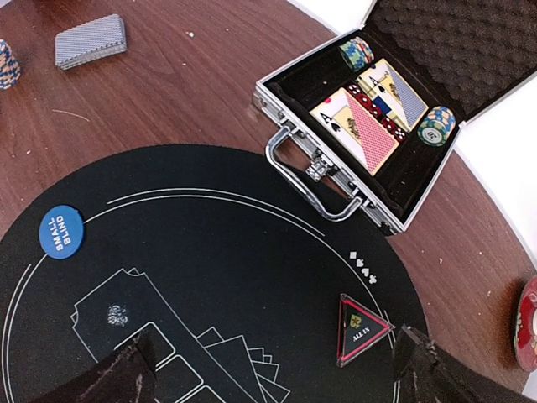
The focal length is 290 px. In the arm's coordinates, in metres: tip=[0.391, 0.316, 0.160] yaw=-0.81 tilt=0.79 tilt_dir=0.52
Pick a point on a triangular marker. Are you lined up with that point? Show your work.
Triangular marker: at (362, 327)
Going straight down, the gripper lands at: (236, 322)
Gap right in the image: about 0.117 m
Gap up in the image: about -0.012 m
Image right, in the arm's axes = (cos(yaw), sin(yaw)) = (cos(-0.81), sin(-0.81)) = (0.689, -0.724)
Image up, in the arm's axes = (-sin(yaw), cos(yaw)) = (0.724, 0.689)
Move = gap right * image right + gap up * image up = 0.117 * (0.689, -0.724) + (-0.012) * (0.724, 0.689) = (0.072, -0.093) m
Goal = tip + move = (0.391, 0.316) + (0.072, -0.093) = (0.463, 0.223) m
Length of the move = sqrt(0.072^2 + (-0.093)^2) = 0.118 m
Lined up (within 0.02 m)? 0.118 >= 0.02, so no
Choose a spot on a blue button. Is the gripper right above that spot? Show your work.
Blue button: at (62, 224)
Going straight down, the gripper lands at: (236, 322)
Gap right in the image: about -0.163 m
Gap up in the image: about 0.072 m
Image right, in the arm's axes = (cos(yaw), sin(yaw)) = (cos(-0.81), sin(-0.81)) = (0.689, -0.724)
Image up, in the arm's axes = (-sin(yaw), cos(yaw)) = (0.724, 0.689)
Move = gap right * image right + gap up * image up = -0.163 * (0.689, -0.724) + 0.072 * (0.724, 0.689) = (-0.060, 0.168) m
Goal = tip + move = (0.391, 0.316) + (-0.060, 0.168) = (0.331, 0.484) m
Length of the move = sqrt((-0.060)^2 + 0.168^2) = 0.178 m
Lined up (within 0.02 m)? 0.178 >= 0.02, so no
